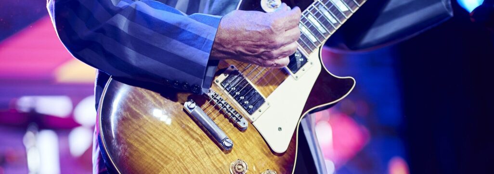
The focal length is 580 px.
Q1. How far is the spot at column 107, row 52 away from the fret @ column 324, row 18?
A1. around 33.5 centimetres

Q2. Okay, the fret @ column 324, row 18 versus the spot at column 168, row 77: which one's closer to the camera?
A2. the spot at column 168, row 77

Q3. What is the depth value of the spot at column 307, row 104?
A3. around 84.2 centimetres

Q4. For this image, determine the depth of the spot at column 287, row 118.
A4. around 82.5 centimetres

